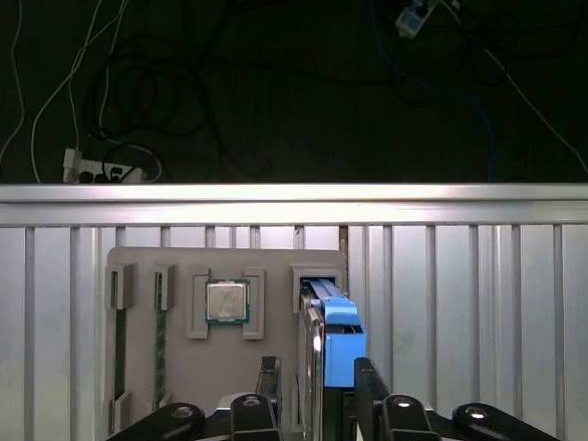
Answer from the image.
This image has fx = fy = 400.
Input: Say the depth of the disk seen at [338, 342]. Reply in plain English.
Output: I'd say 0.195 m.
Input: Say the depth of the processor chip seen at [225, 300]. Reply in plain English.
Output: I'd say 0.330 m.
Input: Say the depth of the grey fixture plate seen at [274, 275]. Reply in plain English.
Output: I'd say 0.344 m.
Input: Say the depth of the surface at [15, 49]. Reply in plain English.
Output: I'd say 1.177 m.
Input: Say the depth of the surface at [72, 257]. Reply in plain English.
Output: I'd say 0.347 m.
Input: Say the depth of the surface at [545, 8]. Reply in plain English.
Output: I'd say 1.215 m.
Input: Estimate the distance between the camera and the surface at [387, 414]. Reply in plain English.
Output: It's 0.104 m away.
